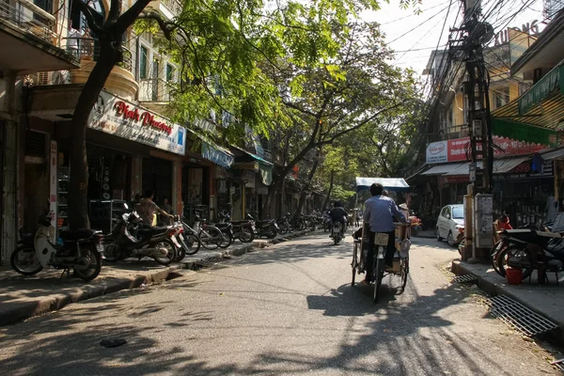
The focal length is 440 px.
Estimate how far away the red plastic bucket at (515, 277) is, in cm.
720.3
